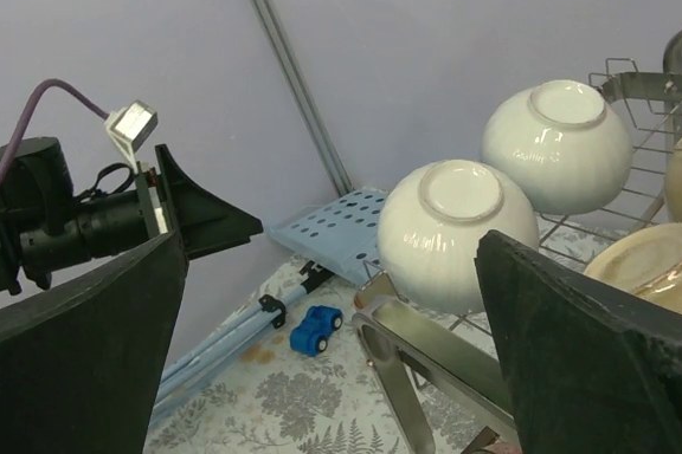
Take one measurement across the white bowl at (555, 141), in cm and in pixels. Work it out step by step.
Physical span ≈ 10.8 cm
Edges: (510, 98), (615, 196)
Span in the image = √((615 − 510)² + (196 − 98)²) = 144 px
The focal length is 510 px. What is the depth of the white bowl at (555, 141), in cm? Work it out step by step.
Depth = focal length × physical span / span in the image = 510 × 10.8 / 144 = 38.2 cm
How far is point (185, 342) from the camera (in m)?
1.005
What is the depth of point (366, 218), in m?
1.052
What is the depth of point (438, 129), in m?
0.955
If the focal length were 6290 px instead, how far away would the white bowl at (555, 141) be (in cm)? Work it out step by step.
Depth = focal length × physical span / span in the image = 6290 × 10.8 / 144 = 471.8 cm
